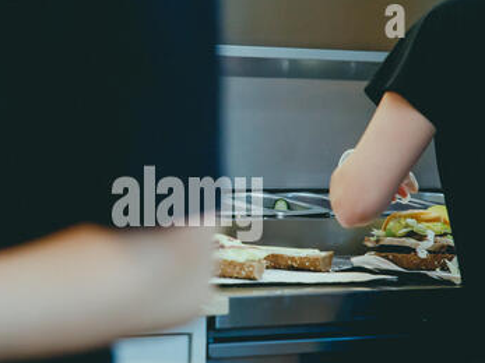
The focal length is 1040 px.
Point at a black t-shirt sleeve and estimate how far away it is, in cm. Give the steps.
Pixel: (421, 64)
Endpoints: (406, 98), (449, 6)
Apparent span = √((449 − 406)² + (98 − 6)²) = 102 px
Actual span ≈ 14.4 cm
Depth = focal length × actual span ÷ apparent span = 1040 × 14.4 ÷ 102 = 146.8 cm
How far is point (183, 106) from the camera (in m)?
1.067
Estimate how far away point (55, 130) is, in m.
1.063
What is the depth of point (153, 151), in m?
1.063
